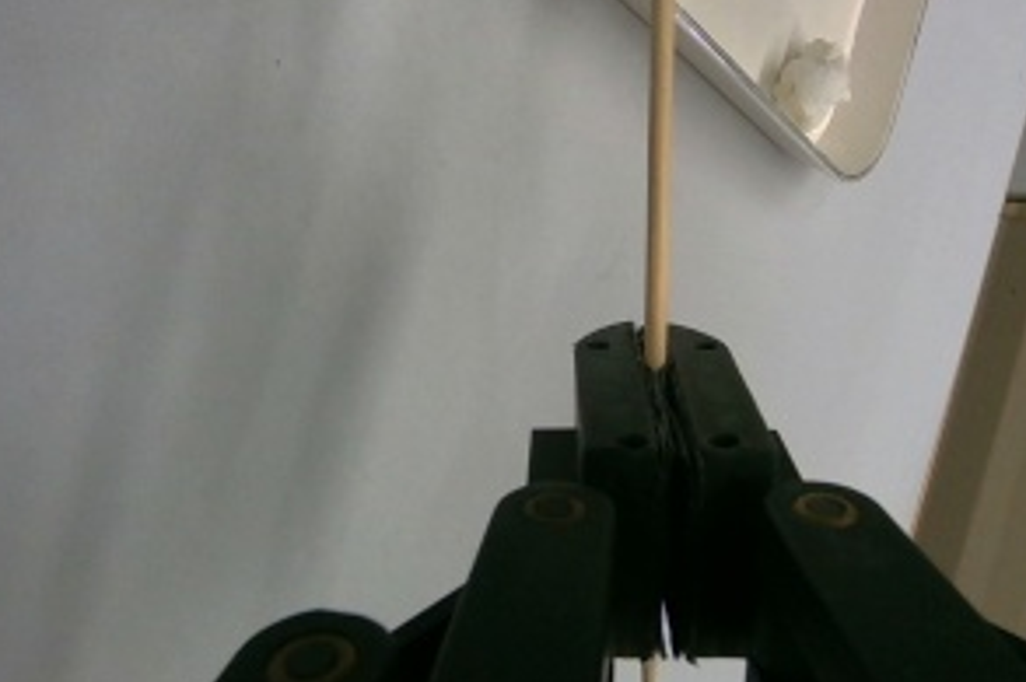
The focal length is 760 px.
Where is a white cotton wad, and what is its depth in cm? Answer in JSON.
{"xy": [810, 89], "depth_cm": 19.4}
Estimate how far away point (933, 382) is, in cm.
37.9
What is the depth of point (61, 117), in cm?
8.9
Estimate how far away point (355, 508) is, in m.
0.131
